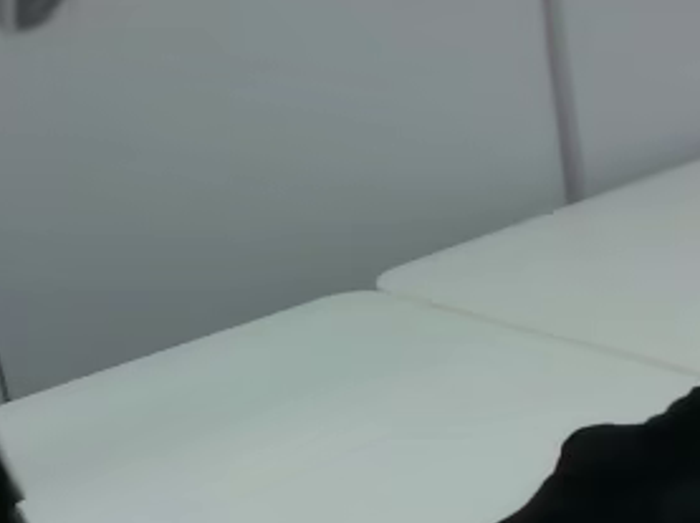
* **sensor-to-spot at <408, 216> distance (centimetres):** 99.7
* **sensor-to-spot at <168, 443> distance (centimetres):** 71.8
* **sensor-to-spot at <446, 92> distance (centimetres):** 99.3
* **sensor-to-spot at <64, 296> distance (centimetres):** 90.6
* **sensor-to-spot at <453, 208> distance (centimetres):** 101.1
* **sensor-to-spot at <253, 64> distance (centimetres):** 93.1
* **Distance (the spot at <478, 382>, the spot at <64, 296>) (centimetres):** 29.7
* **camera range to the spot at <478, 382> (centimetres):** 72.4
